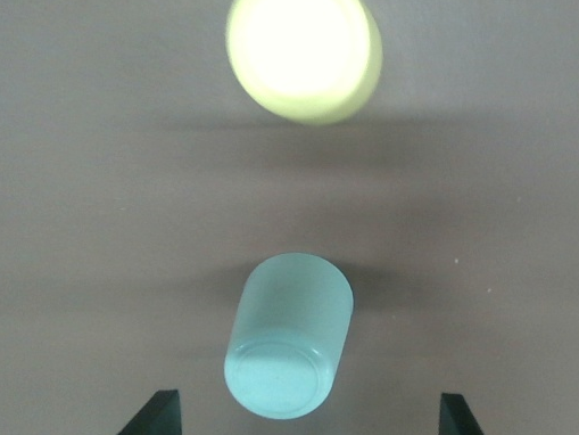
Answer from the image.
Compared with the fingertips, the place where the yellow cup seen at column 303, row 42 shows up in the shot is higher.
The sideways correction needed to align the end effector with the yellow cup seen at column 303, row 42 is 5 millimeters to the left.
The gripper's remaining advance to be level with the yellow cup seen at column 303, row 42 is 18 millimeters.
